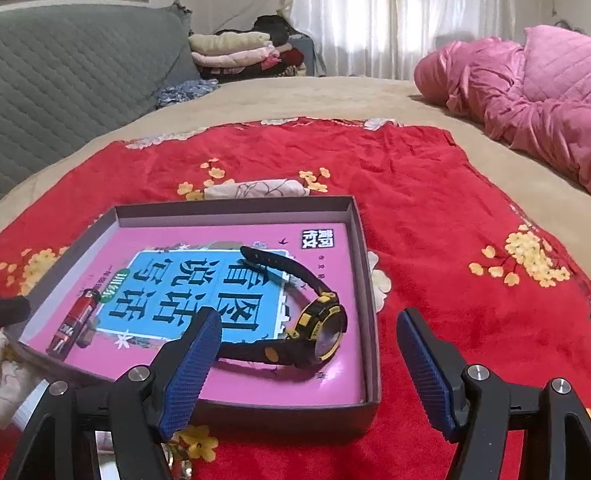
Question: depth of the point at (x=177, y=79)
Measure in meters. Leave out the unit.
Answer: 1.414

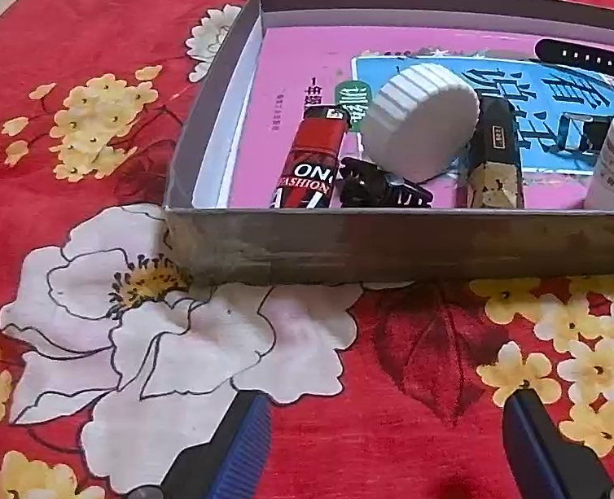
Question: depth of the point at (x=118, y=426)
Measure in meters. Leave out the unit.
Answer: 0.151

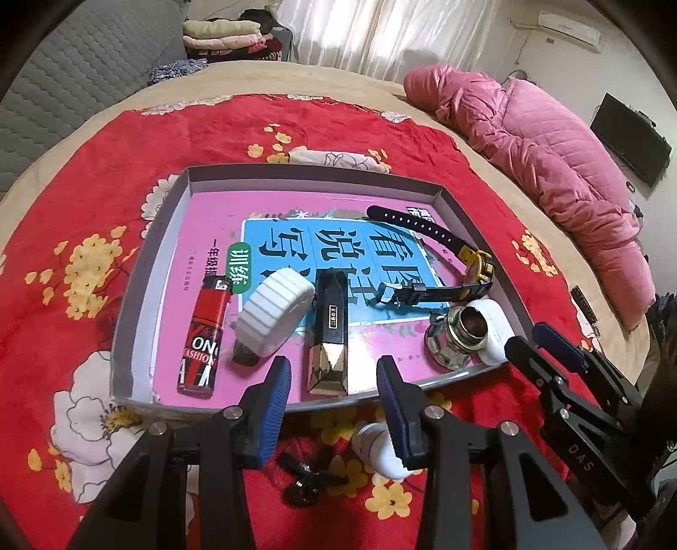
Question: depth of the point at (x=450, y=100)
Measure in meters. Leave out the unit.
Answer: 0.649

